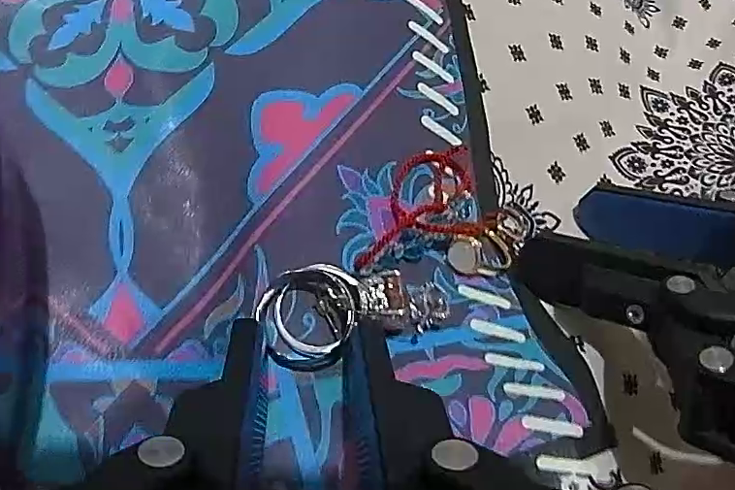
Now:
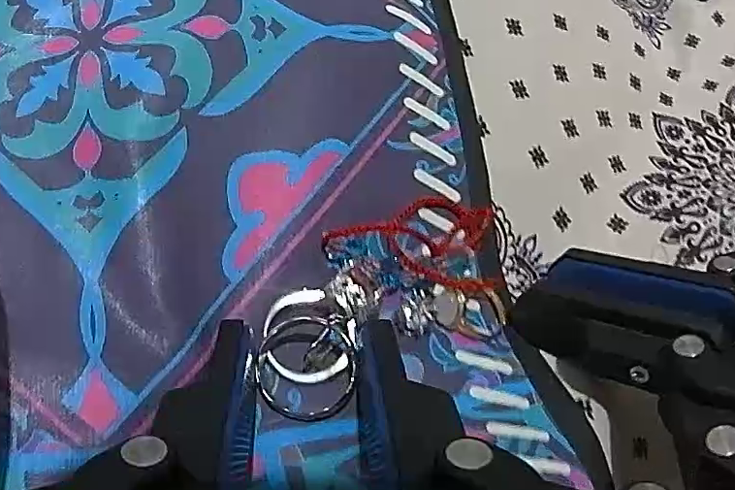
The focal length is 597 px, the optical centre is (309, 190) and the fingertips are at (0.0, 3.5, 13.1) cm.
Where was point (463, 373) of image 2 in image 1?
[464, 305]
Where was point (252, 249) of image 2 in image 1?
[273, 177]
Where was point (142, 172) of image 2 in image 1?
[171, 100]
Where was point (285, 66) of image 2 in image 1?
[305, 15]
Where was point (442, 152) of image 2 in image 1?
[447, 103]
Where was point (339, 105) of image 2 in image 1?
[354, 53]
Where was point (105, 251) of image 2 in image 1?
[134, 171]
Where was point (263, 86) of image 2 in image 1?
[284, 32]
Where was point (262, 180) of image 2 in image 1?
[282, 116]
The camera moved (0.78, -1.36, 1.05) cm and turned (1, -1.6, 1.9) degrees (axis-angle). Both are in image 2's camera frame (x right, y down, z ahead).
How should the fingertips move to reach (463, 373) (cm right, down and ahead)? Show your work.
Match in image 1: (464, 305)
Lens distortion: too large to triangulate
Depth ≈ 13.1 cm
Right of the camera ≈ 3.6 cm
Down from the camera ≈ 4.2 cm
Offset = (right, down, depth) - fingertips = (3.6, 4.2, 13.1) - (0.0, 3.5, 13.1) = (3.6, 0.7, 0.0) cm
Between the fingers? maybe
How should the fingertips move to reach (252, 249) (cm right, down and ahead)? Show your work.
Match in image 1: (273, 177)
Lens distortion: small
Without the rotation = (273, 177) rotated by (-1, 1.6, -1.9) degrees = (289, 188)
Shift in y = 188 - 249 = -61 px
Pixels from centre = 188 - 190 = -2 px
Depth = (focal length * move down - pixels from centre * move ahead) / shift = (597 * (-1.36) - (-2) * 1.05) / (-61) = (-811.92 - (-2.1)) / (-61) = -809.82 / (-61) = 13.3 cm
Right of the camera = (x - centre x) * depth / focal length = (252 - 309) * 13.3 / 597 = -1.3 cm
Down from the camera = (y - centre y) * depth / focal length = (249 - 190) * 13.3 / 597 = 1.3 cm
Offset = (right, down, depth) - fingertips = (-1.3, 1.3, 13.3) - (0.0, 3.5, 13.1) = (-1.3, -2.2, 0.2) cm
Between the fingers? no
